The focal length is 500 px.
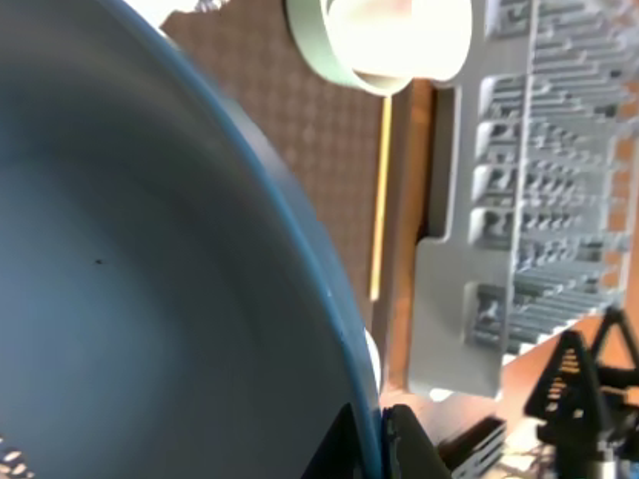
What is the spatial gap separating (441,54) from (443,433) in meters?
0.446

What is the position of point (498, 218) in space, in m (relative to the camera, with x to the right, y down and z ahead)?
(0.166, -0.019, 0.450)

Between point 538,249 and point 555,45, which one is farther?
point 538,249

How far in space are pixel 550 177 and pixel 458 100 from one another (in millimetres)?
308

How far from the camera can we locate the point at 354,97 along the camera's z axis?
15.93 inches

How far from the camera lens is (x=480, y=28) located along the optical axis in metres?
0.446

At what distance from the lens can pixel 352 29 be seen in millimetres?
341

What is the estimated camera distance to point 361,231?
0.431m

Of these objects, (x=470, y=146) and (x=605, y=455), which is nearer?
(x=605, y=455)

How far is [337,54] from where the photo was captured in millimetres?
327

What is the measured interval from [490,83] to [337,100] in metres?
0.156

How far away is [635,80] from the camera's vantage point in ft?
2.587

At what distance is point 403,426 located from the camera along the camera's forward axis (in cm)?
7.9

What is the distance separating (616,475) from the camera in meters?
0.380

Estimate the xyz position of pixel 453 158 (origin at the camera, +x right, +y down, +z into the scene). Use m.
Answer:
(0.129, -0.077, 0.467)

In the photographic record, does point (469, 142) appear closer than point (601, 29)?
Yes

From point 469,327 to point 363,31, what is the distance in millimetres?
285

